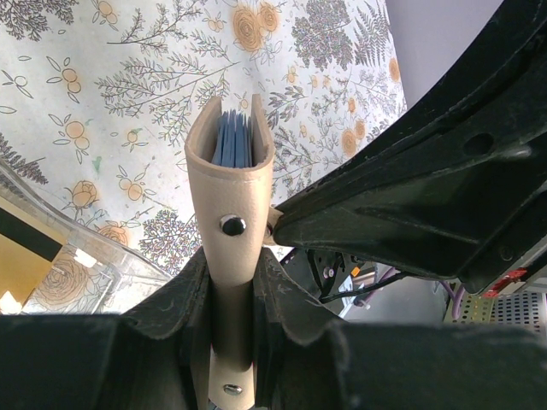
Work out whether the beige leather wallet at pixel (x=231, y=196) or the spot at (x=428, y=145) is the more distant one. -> The spot at (x=428, y=145)
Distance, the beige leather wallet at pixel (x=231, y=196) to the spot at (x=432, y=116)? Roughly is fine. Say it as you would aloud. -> Nine centimetres
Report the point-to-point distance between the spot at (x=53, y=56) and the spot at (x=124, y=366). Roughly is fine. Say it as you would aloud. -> Twenty-six centimetres
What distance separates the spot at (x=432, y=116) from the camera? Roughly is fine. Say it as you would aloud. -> Fourteen centimetres
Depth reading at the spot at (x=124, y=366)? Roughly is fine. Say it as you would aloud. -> Four centimetres
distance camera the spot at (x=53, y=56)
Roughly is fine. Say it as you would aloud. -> Twenty-three centimetres
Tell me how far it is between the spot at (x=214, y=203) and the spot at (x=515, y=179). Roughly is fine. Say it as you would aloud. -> Ten centimetres
